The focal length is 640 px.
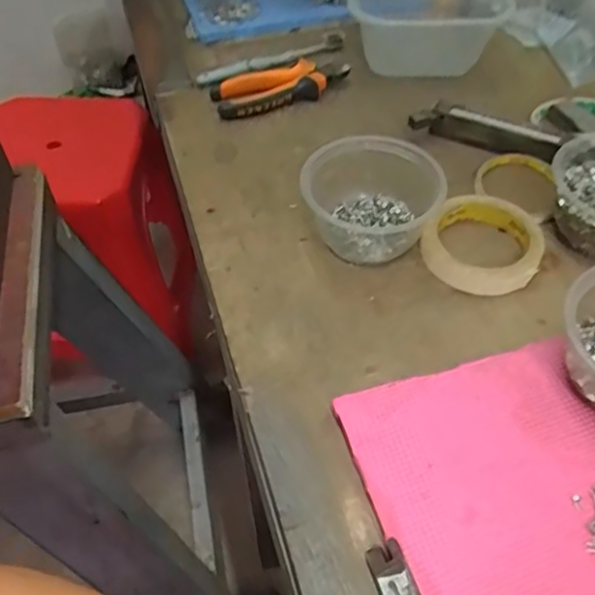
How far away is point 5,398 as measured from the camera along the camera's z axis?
49.6cm

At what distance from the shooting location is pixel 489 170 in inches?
23.82

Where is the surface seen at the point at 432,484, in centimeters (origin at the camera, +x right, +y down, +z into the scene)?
(8.6, 11.9, 40.5)

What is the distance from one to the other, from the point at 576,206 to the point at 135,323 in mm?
600

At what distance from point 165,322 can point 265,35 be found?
2.060 feet

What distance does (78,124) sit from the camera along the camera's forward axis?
1037 mm

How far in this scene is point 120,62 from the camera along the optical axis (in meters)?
1.491

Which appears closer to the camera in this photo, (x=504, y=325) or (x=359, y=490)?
(x=359, y=490)

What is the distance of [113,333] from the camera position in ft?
2.952

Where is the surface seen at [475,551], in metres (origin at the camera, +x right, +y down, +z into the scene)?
(0.105, 0.151, 0.378)

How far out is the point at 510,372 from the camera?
455 millimetres

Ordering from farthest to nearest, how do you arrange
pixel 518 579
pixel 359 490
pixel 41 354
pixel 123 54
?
pixel 123 54 > pixel 41 354 > pixel 359 490 > pixel 518 579

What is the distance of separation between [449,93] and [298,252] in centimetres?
28.0

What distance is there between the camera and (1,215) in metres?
0.575

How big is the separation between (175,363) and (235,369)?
0.549m

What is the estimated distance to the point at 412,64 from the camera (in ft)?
2.249

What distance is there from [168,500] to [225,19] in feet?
2.581

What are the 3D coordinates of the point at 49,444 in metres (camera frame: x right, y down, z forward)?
(-0.217, 0.129, 0.560)

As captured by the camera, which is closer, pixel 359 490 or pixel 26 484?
pixel 359 490

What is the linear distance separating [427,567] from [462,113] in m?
0.425

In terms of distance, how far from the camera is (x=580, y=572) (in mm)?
371

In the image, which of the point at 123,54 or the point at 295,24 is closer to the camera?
the point at 295,24

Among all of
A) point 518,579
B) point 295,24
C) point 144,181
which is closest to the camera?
point 518,579
